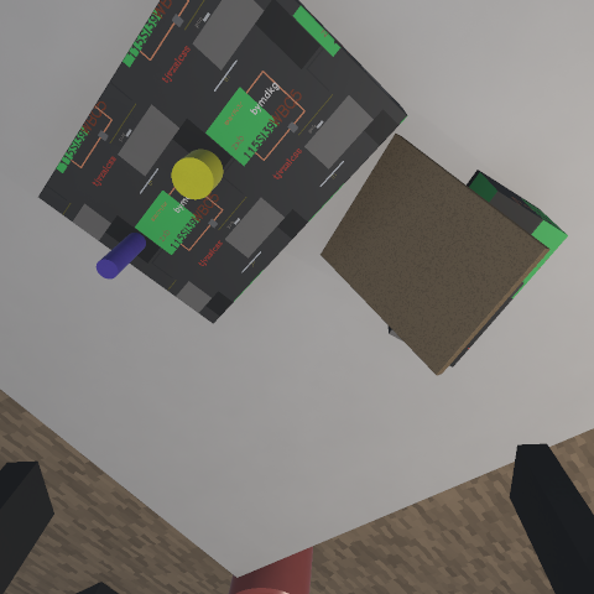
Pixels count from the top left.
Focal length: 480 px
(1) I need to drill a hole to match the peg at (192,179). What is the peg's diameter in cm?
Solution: 2.3 centimeters
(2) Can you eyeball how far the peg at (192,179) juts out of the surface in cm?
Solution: 2.2 centimeters
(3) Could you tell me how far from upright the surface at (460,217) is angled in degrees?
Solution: 47 degrees
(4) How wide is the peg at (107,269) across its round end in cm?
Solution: 1.2 centimeters
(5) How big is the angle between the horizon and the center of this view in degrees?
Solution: 61 degrees
